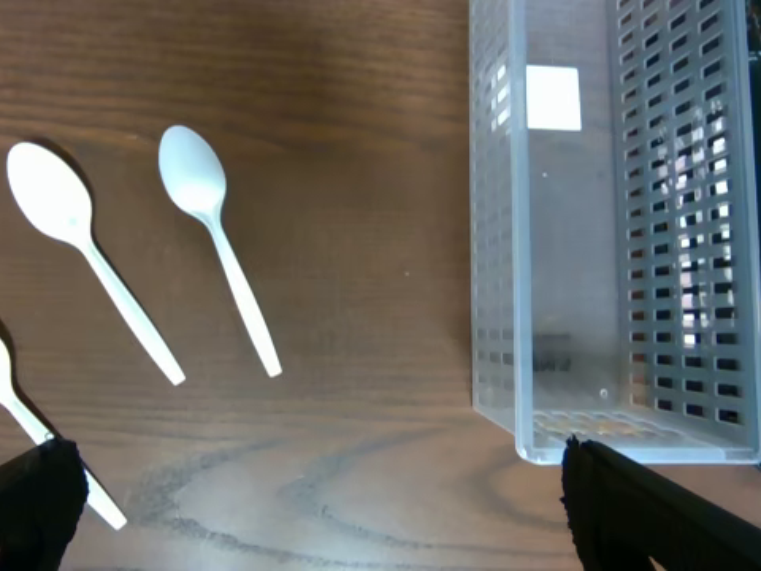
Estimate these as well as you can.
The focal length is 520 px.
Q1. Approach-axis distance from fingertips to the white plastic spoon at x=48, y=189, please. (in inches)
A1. About 8.9 in.

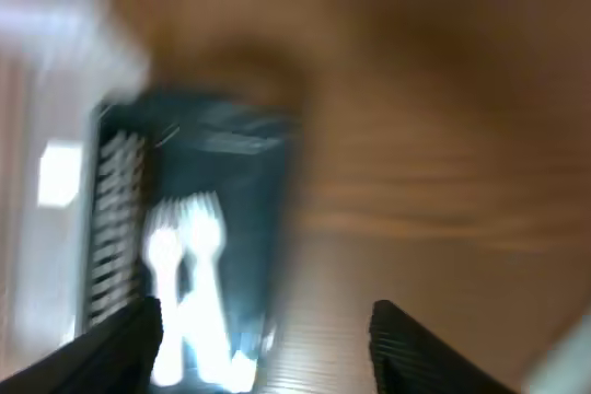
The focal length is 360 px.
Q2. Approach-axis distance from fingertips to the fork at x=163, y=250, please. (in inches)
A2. About 6.7 in.

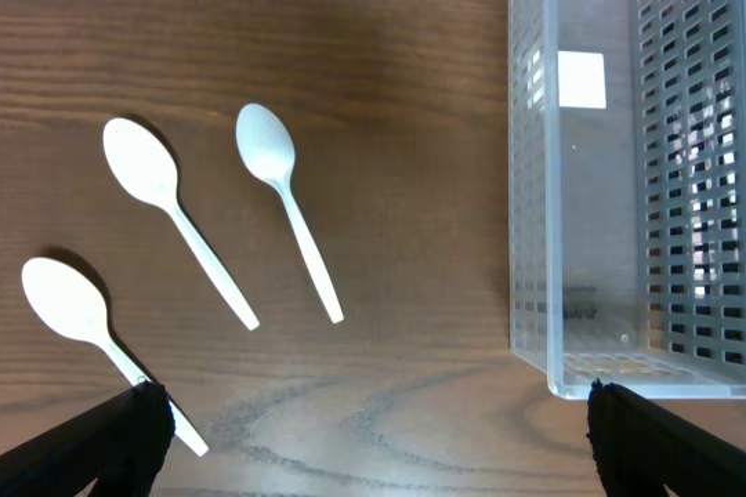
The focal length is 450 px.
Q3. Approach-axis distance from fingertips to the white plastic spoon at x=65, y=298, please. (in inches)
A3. About 6.9 in.

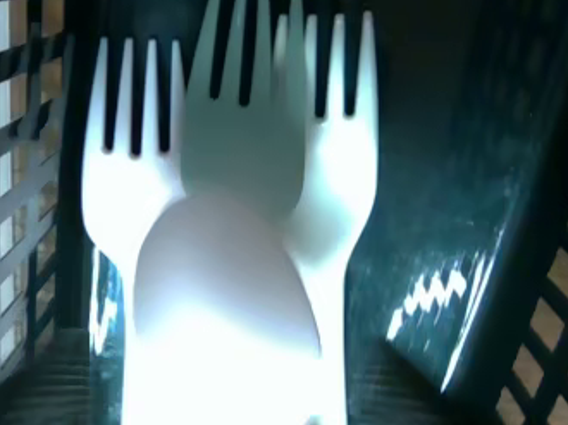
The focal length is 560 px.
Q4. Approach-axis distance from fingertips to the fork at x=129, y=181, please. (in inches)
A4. About 1.0 in.

